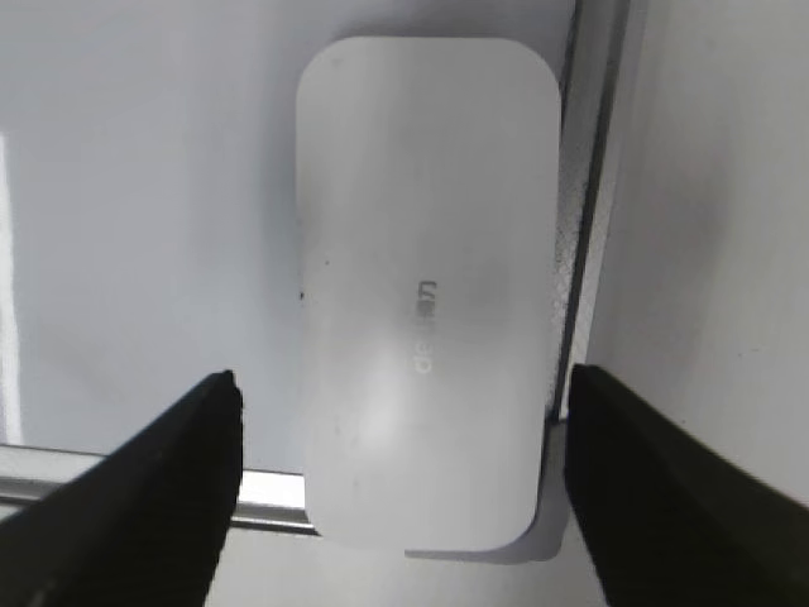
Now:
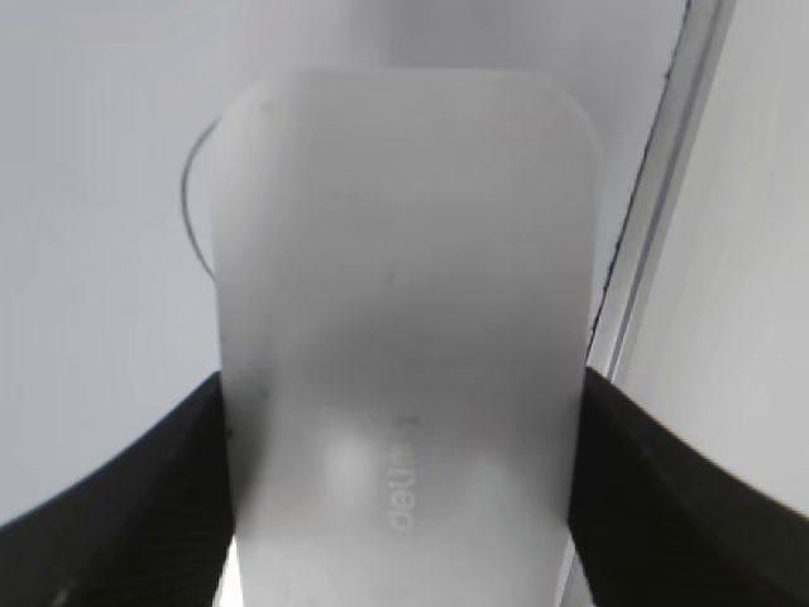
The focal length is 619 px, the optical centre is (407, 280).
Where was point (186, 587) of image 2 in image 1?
on the gripper
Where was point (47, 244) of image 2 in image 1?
out of view
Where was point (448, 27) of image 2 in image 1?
out of view
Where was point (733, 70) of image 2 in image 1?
out of view
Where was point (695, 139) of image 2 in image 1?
out of view
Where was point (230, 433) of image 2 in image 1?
on the gripper
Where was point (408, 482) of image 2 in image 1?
moved
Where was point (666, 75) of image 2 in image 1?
out of view
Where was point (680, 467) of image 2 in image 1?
on the gripper
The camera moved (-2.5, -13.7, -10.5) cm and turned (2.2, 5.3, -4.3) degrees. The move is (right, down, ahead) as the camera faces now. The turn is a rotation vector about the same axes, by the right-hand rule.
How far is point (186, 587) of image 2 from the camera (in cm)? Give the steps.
In image 1: it moves with the camera, so can't triangulate
Depth ~ 8.8 cm
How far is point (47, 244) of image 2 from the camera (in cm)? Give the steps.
In image 1: out of view, so can't triangulate
Depth ~ 23.9 cm
